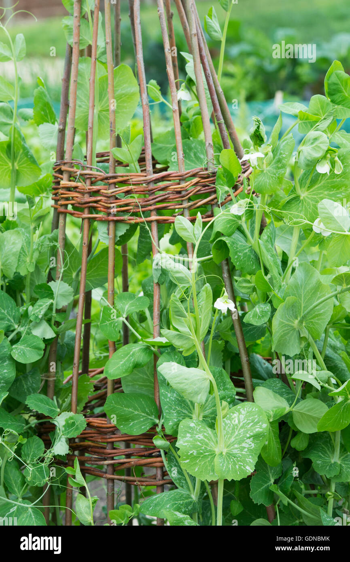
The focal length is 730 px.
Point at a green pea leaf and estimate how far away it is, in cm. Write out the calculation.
Position in the image: (300, 310)
Edge pixels: (285, 353), (316, 269)
Apparent size = √((316 − 285)² + (353 − 269)²) = 90 px
Actual size ≈ 10.5 cm
Depth = focal length × actual size / apparent size = 730 × 10.5 / 90 = 85.2 cm
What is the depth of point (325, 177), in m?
0.88
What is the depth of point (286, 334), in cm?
87.2
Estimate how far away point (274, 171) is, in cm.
85.9
